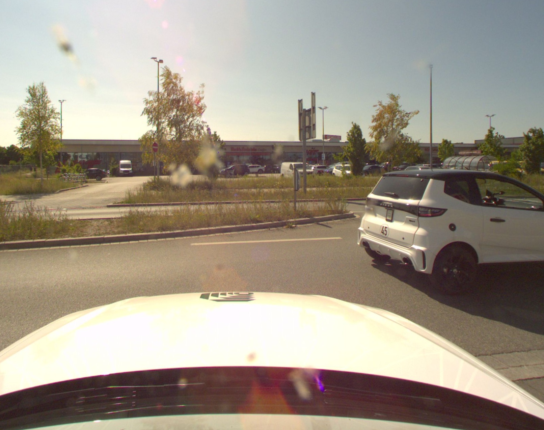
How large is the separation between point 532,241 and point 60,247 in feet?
23.3

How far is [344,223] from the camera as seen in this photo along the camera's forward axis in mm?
4807

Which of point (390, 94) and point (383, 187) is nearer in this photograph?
point (383, 187)

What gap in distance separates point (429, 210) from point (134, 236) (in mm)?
5080

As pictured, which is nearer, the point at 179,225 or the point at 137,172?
the point at 179,225

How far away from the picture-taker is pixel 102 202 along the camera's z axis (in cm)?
1299

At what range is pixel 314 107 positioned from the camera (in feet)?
48.5

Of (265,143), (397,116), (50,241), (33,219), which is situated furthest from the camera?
(265,143)

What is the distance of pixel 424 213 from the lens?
424 centimetres

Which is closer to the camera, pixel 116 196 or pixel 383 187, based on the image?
pixel 383 187

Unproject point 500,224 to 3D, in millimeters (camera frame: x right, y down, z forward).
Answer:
(2751, 73, 4548)

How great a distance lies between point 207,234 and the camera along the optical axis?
22.7 ft

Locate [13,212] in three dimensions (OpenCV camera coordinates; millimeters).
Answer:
(-6371, -7, 7294)

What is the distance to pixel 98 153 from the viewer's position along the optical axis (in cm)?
5741

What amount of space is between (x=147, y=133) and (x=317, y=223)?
48.3 ft

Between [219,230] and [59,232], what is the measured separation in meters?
3.33

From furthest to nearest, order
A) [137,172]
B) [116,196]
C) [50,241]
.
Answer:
[137,172], [116,196], [50,241]

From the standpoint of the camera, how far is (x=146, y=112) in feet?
64.5

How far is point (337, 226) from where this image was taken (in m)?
4.99

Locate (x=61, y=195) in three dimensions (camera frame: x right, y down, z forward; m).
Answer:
(-10.47, -0.85, 14.96)

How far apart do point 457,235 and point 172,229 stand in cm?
504

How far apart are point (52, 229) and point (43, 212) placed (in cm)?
52

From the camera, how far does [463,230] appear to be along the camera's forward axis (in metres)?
4.38
